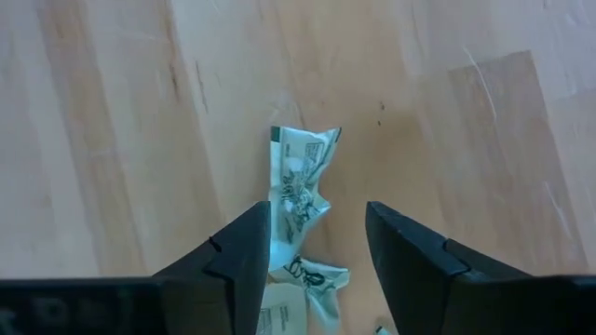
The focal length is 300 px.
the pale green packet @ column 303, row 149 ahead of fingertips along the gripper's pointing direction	2.1 centimeters
